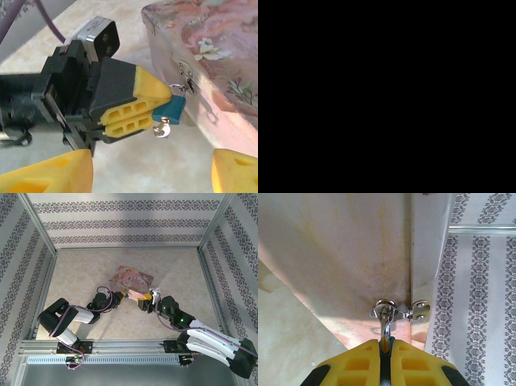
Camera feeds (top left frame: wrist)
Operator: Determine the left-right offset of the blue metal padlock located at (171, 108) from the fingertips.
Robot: 17 mm to the right
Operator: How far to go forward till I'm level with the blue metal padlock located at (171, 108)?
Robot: about 114 mm
